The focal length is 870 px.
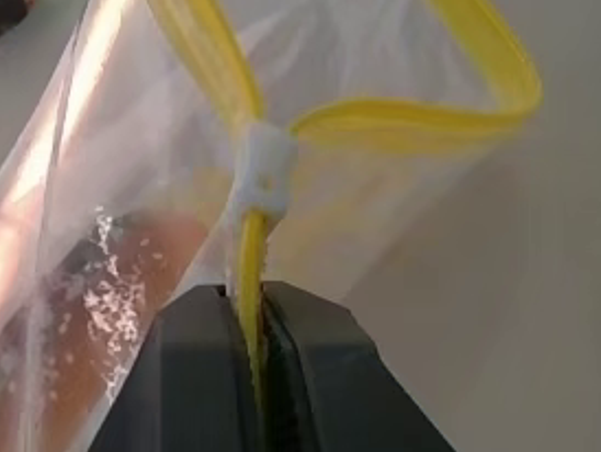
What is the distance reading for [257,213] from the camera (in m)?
0.098

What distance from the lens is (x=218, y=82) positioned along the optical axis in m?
0.116

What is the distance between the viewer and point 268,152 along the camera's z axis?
0.101 m

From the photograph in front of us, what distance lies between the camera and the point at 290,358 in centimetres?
7.8

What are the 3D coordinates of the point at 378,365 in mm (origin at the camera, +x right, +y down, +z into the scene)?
(7, 12, 78)

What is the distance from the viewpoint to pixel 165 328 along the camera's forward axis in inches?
3.20

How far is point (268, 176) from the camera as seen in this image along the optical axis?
3.96 inches

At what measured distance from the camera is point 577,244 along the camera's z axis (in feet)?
0.634

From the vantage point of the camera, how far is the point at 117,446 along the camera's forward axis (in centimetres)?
6.7

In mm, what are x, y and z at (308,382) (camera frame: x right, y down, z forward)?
(1, 13, 74)

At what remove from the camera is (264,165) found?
101mm
